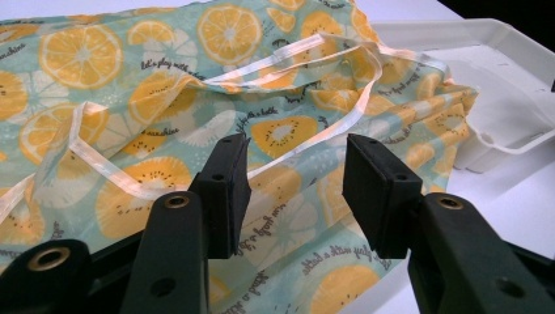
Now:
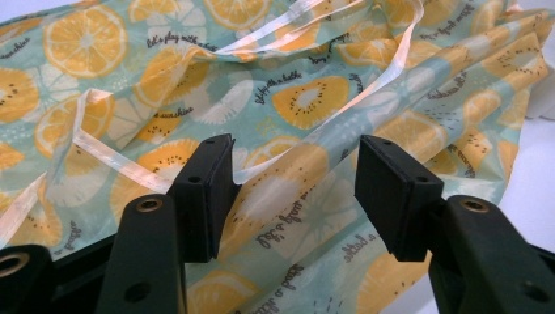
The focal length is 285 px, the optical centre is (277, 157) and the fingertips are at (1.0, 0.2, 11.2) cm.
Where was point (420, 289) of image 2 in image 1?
[365, 301]
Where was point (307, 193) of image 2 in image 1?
[278, 210]
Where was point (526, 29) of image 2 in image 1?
[456, 100]
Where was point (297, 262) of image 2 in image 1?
[263, 270]
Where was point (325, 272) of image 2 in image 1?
[286, 282]
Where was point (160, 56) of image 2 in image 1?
[151, 78]
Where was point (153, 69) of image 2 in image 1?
[144, 89]
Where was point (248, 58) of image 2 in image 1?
[233, 90]
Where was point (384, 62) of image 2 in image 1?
[347, 109]
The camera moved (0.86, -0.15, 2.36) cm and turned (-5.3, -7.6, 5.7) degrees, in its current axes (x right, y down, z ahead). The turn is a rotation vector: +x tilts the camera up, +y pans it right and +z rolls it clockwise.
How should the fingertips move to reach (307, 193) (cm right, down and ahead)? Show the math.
Match in image 1: (278, 210)
Lens distortion: small
Without the rotation = (278, 210) rotated by (5.3, 7.6, -5.7) degrees = (320, 181)
Shift in x = 320 − 307 = 13 px
Pixels from centre = 320 − 277 = 43 px
Depth = (focal length × move right − pixels from centre × move ahead) ÷ shift = (285 × 0.86 − 43 × 2.36) ÷ 13 = (245.1 − 101.48) ÷ 13 = 143.62 ÷ 13 = 11.0 cm
Right of the camera = (x − centre x) × depth ÷ focal length = (307 − 277) × 11.0 ÷ 285 = 1.2 cm
Down from the camera = (y − centre y) × depth ÷ focal length = (193 − 157) × 11.0 ÷ 285 = 1.4 cm
Offset = (right, down, depth) − fingertips = (1.2, 1.4, 11.0) − (1.0, 0.2, 11.2) = (0.2, 1.2, -0.2) cm
Between the fingers? maybe
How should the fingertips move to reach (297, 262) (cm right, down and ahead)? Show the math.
Match in image 1: (263, 270)
Lens distortion: small
Without the rotation = (263, 270) rotated by (5.3, 7.6, -5.7) degrees = (310, 240)
Shift in y = 240 − 262 = -22 px
Pixels from centre = 240 − 157 = 83 px
Depth = (focal length × move down − pixels from centre × move ahead) ÷ shift = (285 × (-0.15) − 83 × 2.36) ÷ (-22) = (-42.75 − 195.88) ÷ (-22) = -238.63 ÷ (-22) = 10.8 cm
Right of the camera = (x − centre x) × depth ÷ focal length = (297 − 277) × 10.8 ÷ 285 = 0.8 cm
Down from the camera = (y − centre y) × depth ÷ focal length = (262 − 157) × 10.8 ÷ 285 = 4.0 cm
Offset = (right, down, depth) − fingertips = (0.8, 4.0, 10.8) − (1.0, 0.2, 11.2) = (-0.2, 3.8, -0.4) cm
Between the fingers? no
